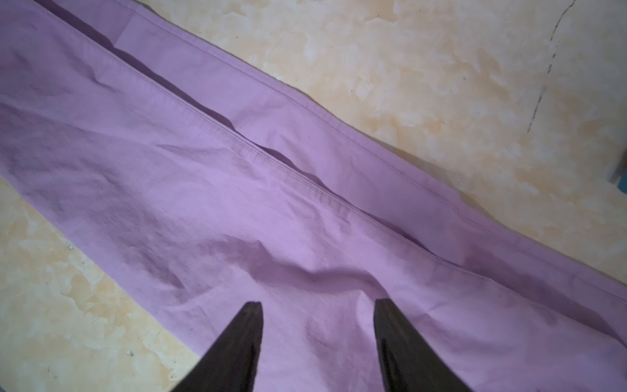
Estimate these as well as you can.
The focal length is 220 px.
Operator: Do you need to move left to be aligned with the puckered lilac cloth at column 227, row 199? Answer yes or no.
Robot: Yes
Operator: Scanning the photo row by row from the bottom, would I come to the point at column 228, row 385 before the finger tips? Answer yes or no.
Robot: Yes
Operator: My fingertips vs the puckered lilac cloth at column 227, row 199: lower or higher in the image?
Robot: Lower
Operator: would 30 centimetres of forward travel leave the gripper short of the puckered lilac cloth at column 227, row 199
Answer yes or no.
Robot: No
